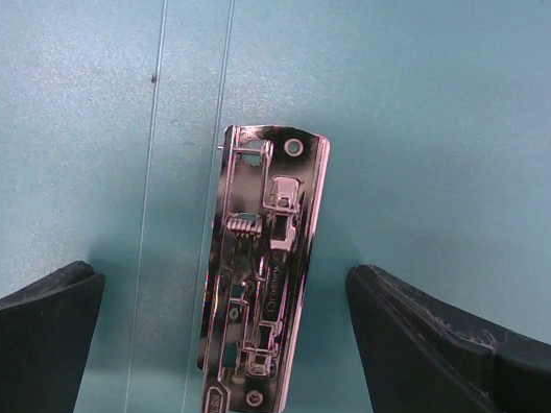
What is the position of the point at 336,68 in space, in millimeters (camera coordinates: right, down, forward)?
(19, -43, 145)

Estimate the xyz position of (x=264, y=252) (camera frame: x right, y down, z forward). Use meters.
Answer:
(-0.004, 0.015, 0.143)

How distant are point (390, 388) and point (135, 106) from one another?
0.110 m

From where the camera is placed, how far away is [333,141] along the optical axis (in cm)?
14.8

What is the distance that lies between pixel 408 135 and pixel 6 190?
0.133m

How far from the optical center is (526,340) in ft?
0.290

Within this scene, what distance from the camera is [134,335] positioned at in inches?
6.02

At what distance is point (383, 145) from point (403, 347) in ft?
0.223

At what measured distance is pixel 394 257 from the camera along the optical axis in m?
0.155

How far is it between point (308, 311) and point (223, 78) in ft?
0.268

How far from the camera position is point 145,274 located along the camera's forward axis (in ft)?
0.493

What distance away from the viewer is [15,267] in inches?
5.80

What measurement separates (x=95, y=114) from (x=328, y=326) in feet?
0.345

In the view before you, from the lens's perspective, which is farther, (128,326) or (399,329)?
(128,326)

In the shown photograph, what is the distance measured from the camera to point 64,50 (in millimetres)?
139

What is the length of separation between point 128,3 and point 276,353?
0.397ft

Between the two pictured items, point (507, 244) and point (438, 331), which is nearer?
point (438, 331)

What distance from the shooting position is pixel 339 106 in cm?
14.7

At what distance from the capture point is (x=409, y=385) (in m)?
0.102

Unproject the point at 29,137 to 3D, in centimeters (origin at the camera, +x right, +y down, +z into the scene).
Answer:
(-8.1, -2.3, 14.2)

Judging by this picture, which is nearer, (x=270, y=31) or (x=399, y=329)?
(x=399, y=329)
